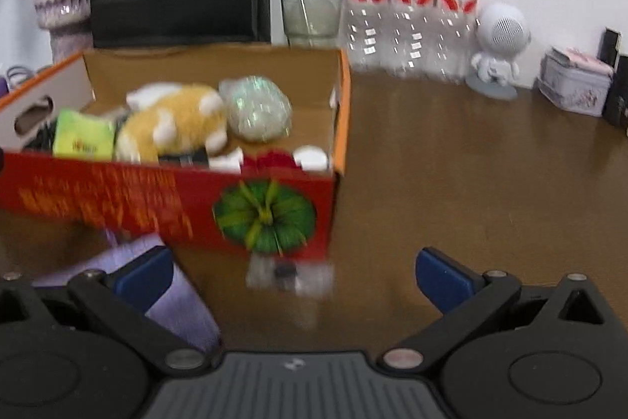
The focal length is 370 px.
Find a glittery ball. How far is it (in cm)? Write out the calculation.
Position in the image: (257, 106)
Endpoints: (248, 76), (267, 141)
Size in the image = √((267 − 248)² + (141 − 76)²) = 68 px
Actual size ≈ 6.1 cm
Distance = focal length × actual size ÷ size in the image = 370 × 6.1 ÷ 68 = 33.2 cm
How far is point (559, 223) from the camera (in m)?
0.25
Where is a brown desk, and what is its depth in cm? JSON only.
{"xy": [470, 161], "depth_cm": 32.7}
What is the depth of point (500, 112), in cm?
42.8
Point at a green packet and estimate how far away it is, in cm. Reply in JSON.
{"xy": [82, 141], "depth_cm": 24.5}
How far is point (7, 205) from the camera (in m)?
0.24
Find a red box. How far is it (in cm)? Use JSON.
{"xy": [154, 196], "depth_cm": 20.6}
